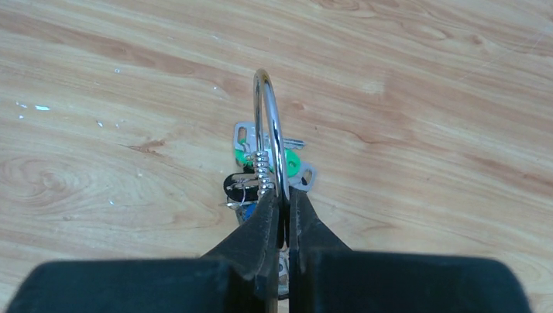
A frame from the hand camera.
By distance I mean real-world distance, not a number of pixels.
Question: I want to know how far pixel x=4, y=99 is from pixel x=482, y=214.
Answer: Best guess: 36.2 cm.

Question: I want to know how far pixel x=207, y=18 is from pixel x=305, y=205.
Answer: Best guess: 19.3 cm.

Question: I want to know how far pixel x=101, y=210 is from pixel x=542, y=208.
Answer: Best guess: 34.9 cm.

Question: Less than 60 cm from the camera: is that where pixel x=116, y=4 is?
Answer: Yes

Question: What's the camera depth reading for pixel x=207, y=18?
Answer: 25.6 cm.

